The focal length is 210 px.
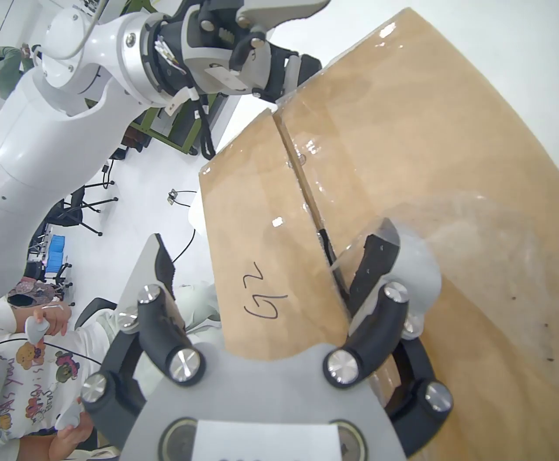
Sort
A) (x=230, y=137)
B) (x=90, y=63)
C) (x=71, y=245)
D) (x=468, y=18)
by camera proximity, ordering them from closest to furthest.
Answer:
1. (x=90, y=63)
2. (x=468, y=18)
3. (x=230, y=137)
4. (x=71, y=245)

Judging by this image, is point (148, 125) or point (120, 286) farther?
point (120, 286)

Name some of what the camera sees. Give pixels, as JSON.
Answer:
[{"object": "clear tape", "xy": [305, 149]}]

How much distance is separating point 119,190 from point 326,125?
3.088m

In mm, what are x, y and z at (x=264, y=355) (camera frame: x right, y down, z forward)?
(-4, 100, 151)

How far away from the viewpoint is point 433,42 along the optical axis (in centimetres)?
11.7

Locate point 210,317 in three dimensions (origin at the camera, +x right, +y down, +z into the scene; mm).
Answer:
(-205, 334, 716)

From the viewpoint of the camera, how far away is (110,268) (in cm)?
223.4

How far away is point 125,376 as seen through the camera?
6.5 cm

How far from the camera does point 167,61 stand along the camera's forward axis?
0.162 meters

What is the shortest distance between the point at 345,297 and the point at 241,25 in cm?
17.6

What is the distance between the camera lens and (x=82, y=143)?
0.674ft

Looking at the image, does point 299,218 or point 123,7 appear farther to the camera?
point 123,7

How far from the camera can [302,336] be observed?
13.9 cm

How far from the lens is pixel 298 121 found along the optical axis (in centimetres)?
17.1

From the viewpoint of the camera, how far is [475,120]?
0.333ft

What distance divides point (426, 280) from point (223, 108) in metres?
1.801

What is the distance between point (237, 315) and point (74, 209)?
335.3 centimetres
